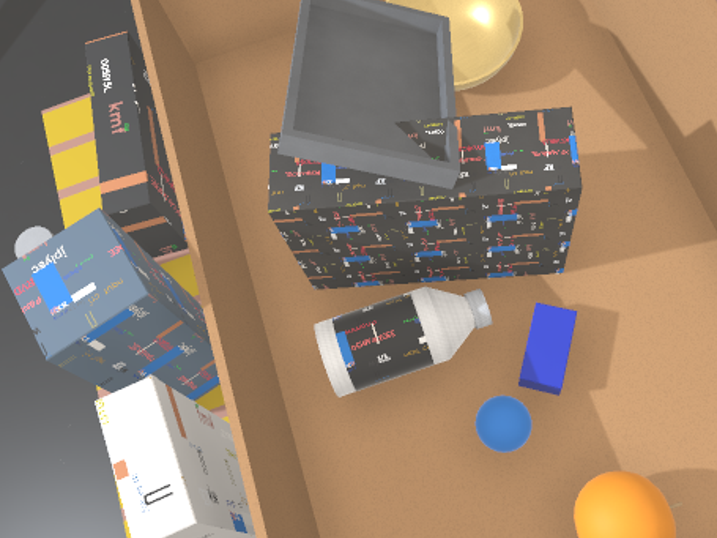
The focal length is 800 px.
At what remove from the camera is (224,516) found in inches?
20.55

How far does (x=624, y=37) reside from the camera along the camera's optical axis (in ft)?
2.357

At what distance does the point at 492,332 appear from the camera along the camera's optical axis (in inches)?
26.10

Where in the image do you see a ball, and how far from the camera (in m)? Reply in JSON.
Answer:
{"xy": [503, 423], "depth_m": 0.593}

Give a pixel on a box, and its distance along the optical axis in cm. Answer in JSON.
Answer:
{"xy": [175, 474], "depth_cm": 47.5}

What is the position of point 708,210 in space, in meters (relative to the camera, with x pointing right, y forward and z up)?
(0.294, 0.667, 0.049)

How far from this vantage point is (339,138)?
54.1 centimetres

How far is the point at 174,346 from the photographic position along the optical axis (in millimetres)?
582

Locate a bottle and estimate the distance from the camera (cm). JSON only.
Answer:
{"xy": [397, 336], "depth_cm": 61.2}

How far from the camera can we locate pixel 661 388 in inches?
24.62

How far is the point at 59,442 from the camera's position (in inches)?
64.43

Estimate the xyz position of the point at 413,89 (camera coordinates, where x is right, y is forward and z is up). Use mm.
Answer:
(41, 596, 134)

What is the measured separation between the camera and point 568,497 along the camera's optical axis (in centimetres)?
60.7

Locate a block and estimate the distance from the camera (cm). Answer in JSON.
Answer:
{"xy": [547, 349], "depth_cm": 62.4}
